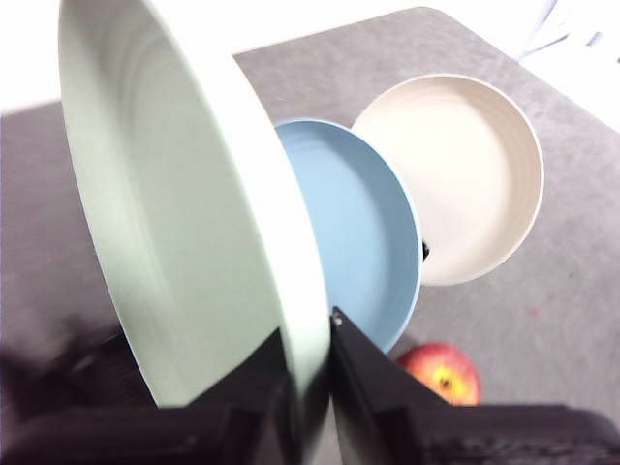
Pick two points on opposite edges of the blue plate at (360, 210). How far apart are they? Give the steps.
Actual span ≈ 16.6 cm
Edge pixels: (330, 123), (397, 339)
Span in the image = √((397 − 330)² + (339 − 123)²) = 226 px
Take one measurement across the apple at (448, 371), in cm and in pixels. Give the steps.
Actual span ≈ 6.3 cm
Edge pixels: (414, 347), (479, 394)
Span in the image = √((479 − 414)² + (394 − 347)²) = 80 px
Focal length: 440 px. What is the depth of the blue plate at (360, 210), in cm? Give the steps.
Distance from the camera = focal length × actual span / span in the image = 440 × 16.6 / 226 = 32.3 cm
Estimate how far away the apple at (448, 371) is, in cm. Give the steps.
Distance from the camera = focal length × actual span / span in the image = 440 × 6.3 / 80 = 34.6 cm
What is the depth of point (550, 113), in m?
0.740
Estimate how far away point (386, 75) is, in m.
0.715
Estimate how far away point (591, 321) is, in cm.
49.2
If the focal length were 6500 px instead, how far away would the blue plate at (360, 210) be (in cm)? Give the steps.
Distance from the camera = focal length × actual span / span in the image = 6500 × 16.6 / 226 = 477.4 cm
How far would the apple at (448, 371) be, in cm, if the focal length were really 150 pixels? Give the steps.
Distance from the camera = focal length × actual span / span in the image = 150 × 6.3 / 80 = 11.8 cm
